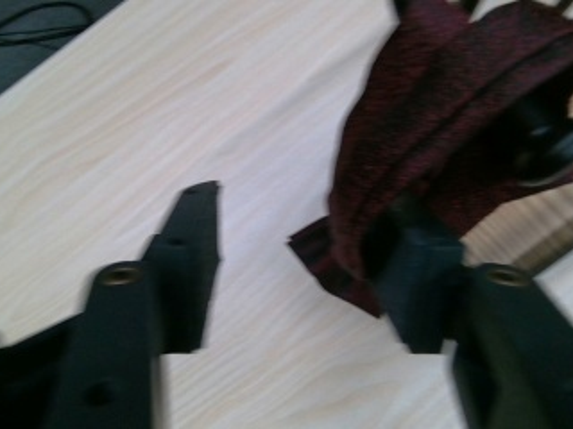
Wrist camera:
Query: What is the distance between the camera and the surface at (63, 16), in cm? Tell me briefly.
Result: The z-distance from the camera to the surface at (63, 16) is 115.2 cm.
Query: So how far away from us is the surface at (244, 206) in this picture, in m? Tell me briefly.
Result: The z-distance from the camera to the surface at (244, 206) is 0.266 m.
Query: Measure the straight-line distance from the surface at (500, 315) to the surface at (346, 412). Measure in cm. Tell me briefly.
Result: Between the surface at (500, 315) and the surface at (346, 412), the distance is 18.7 cm.
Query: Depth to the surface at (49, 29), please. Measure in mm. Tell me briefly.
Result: From the viewpoint of this photo, the surface at (49, 29) is 1148 mm away.
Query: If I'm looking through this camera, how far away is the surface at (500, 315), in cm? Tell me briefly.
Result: The z-distance from the camera to the surface at (500, 315) is 6.7 cm.
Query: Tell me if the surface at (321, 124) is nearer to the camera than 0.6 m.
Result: yes
